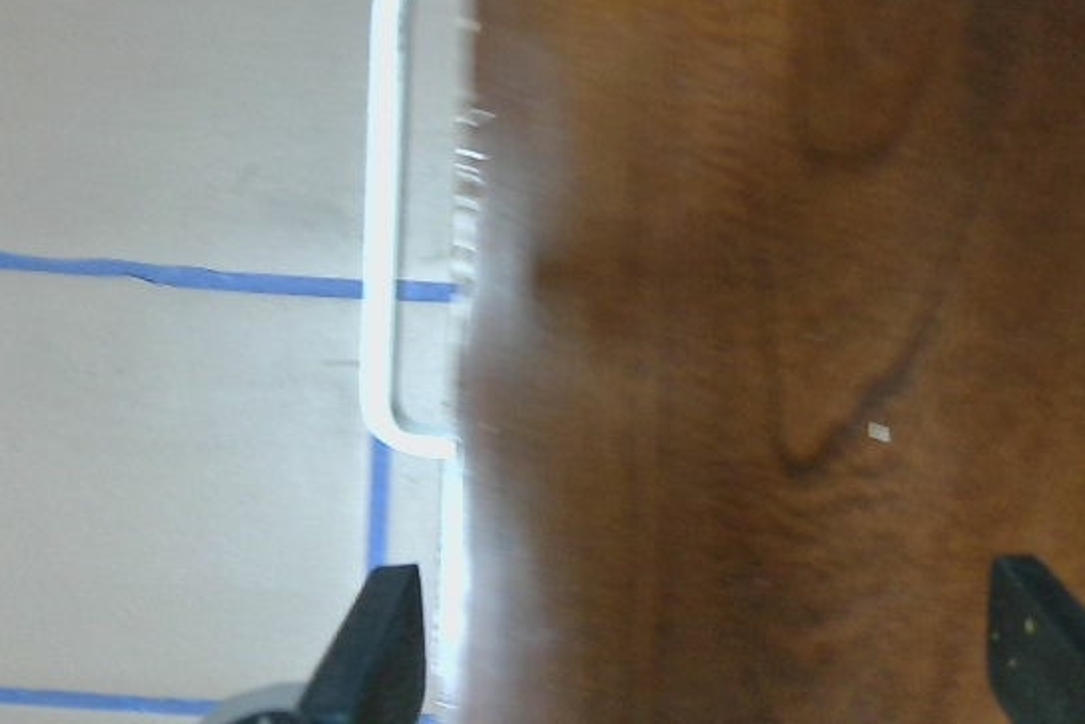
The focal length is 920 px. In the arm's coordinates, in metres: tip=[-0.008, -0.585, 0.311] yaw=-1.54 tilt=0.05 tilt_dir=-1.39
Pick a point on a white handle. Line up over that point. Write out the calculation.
White handle: pixel (393, 204)
Going straight down, the gripper lands at: (654, 412)
Error right in the picture ≈ -0.113 m
Error up in the picture ≈ 0.051 m
Picture right, in the arm's axes = (cos(yaw), sin(yaw)) = (cos(-1.54), sin(-1.54)) = (0.031, -1.000)
Picture up, in the arm's axes = (-sin(yaw), cos(yaw)) = (1.000, 0.031)
Move = error right × picture right + error up × picture up = -0.113 × (0.031, -1.000) + 0.051 × (1.000, 0.031) = (0.047, 0.115) m
Goal = tip + move = (-0.008, -0.585) + (0.047, 0.115) = (0.039, -0.470) m
Length of the move = √(0.047² + 0.115²) = 0.124 m
Lined up already (within 0.02 m)? 0.124 ≥ 0.02, so no
